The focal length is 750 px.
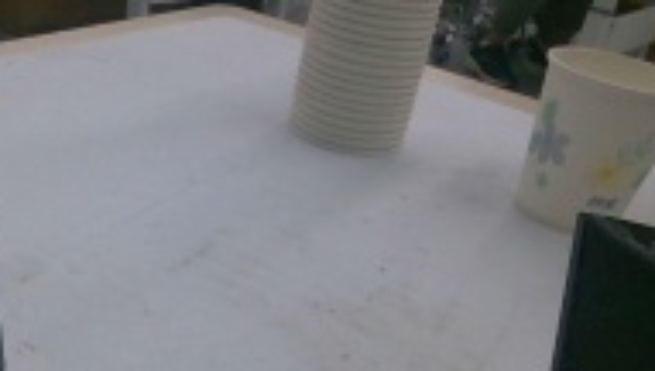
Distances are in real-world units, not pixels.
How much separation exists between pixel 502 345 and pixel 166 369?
0.14 metres

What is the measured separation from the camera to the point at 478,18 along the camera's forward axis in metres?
3.25

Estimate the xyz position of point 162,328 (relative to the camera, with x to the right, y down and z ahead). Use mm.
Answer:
(-60, 51, 261)

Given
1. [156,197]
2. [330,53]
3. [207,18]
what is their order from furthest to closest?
[207,18]
[330,53]
[156,197]

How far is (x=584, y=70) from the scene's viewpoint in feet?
1.37

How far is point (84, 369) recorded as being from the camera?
0.23 meters

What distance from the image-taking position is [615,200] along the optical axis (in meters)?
0.40

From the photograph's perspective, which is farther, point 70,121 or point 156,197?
point 70,121

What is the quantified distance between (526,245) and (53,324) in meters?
0.24

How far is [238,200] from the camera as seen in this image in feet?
1.19

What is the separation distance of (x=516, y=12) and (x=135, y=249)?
111.56 inches

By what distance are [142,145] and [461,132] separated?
227 mm

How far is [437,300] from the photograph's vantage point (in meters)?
0.32

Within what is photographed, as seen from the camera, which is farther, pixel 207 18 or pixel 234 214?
pixel 207 18

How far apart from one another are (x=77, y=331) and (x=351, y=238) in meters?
0.15

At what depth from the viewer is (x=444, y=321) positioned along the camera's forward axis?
30.6 cm

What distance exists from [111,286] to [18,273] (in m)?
0.04

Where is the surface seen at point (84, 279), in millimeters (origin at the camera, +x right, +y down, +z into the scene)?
(-94, 36, 276)

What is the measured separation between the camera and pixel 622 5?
2849 mm

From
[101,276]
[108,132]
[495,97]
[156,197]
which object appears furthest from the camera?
[495,97]

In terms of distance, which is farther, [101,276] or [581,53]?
[581,53]

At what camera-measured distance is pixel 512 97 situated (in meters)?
0.64

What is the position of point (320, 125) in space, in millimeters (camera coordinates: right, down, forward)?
(-6, -34, 445)
